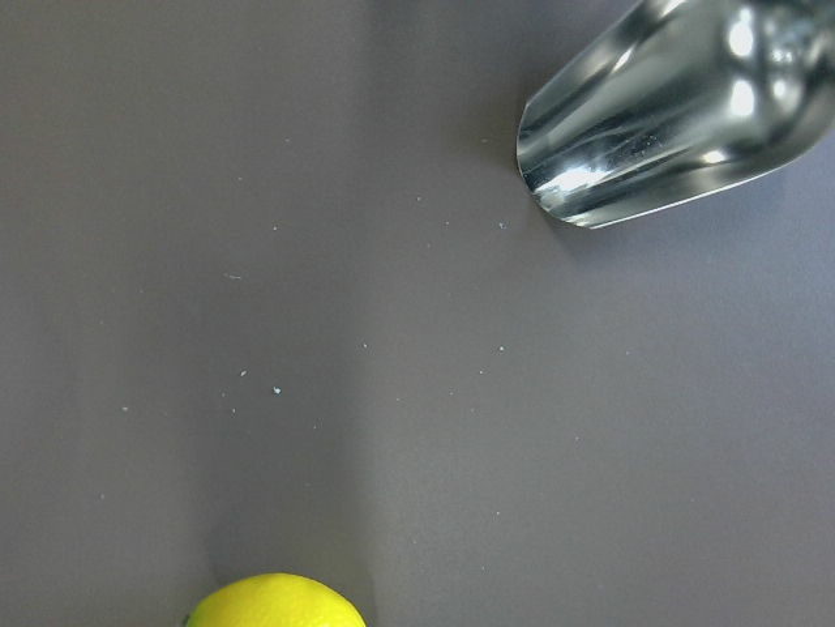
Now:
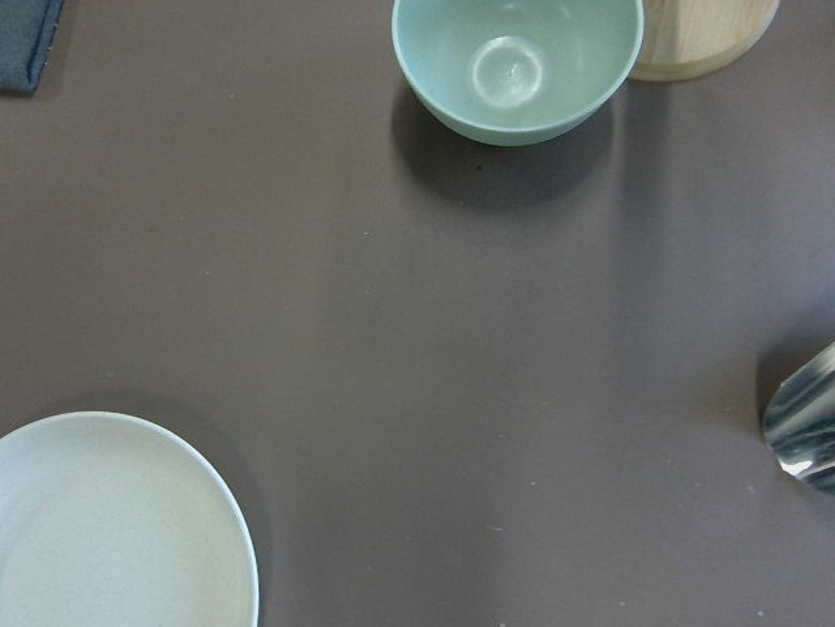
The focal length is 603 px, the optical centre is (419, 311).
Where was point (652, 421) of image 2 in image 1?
[403, 156]
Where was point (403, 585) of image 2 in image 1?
[140, 339]
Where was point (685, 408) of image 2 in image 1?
[439, 141]
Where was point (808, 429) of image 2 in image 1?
[557, 155]
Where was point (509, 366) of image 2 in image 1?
[247, 98]
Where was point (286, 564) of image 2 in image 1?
[13, 324]
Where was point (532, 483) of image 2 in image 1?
[274, 228]
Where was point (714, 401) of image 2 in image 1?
[470, 133]
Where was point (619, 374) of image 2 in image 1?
[368, 104]
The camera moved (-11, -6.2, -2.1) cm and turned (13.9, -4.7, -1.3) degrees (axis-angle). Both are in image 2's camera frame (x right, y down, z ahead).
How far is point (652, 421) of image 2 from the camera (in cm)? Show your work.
Match in image 1: (403, 156)
Lens distortion: small
With the camera's turn undone = (403, 156) rotated by (-13.9, 4.7, 1.3) degrees = (454, 306)
Parallax in x = 454 - 652 = -198 px
Pixels from centre = 454 - 419 = 35 px
Depth = (focal length · move right - pixels from centre · move ahead) / parallax = (603 · (-11) - 35 · (-2.1)) / (-198) = (-6633 - (-73.5)) / (-198) = -6559.5 / (-198) = 33.1 cm
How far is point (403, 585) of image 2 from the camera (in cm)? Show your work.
Match in image 1: (140, 339)
Lens distortion: small
With the camera's turn undone = (140, 339) rotated by (-13.9, 4.7, 1.3) degrees = (186, 481)
Parallax in x = 186 - 403 = -217 px
Pixels from centre = 186 - 419 = -233 px
Depth = (focal length · move right - pixels from centre · move ahead) / parallax = (603 · (-11) - (-233) · (-2.1)) / (-217) = (-6633 - 489.3) / (-217) = -7122.3 / (-217) = 32.8 cm
